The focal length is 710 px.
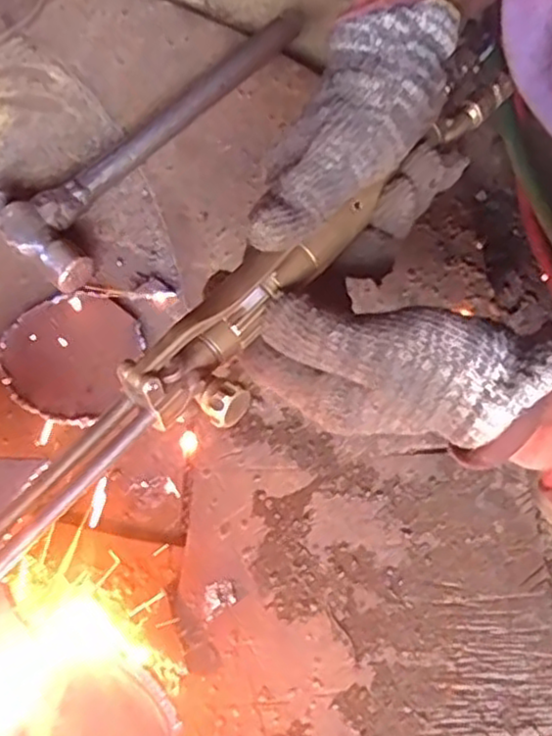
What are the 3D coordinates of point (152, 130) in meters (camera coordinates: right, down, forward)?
(-0.094, -0.176, 0.544)

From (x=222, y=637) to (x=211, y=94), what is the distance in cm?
39.9

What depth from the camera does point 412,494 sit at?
451 millimetres

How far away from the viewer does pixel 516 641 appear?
41.3cm

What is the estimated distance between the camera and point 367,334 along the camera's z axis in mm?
323

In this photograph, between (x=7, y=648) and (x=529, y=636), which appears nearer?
(x=7, y=648)

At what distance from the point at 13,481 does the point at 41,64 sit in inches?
14.67

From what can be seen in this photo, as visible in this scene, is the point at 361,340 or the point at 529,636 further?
the point at 529,636

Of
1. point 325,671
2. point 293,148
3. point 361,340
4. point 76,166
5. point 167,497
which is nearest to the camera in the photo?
point 361,340

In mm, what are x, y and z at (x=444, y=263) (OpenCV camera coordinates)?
(120, -73, 521)

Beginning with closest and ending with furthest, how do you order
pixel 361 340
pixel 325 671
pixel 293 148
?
pixel 361 340 → pixel 293 148 → pixel 325 671

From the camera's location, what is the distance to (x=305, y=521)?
0.443 metres

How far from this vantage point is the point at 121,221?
540mm

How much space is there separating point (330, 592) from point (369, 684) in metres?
0.056

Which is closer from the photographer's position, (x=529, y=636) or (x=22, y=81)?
(x=529, y=636)

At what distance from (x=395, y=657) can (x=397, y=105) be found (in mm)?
300

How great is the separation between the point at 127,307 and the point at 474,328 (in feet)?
0.888

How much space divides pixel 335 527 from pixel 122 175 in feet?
0.996

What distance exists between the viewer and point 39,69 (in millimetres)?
587

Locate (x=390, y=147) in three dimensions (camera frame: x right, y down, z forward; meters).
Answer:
(0.055, -0.105, 0.354)

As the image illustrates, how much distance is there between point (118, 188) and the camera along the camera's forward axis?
1.785 ft

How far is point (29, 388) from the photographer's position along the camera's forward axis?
1.558 ft

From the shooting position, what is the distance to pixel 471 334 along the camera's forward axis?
0.324 metres
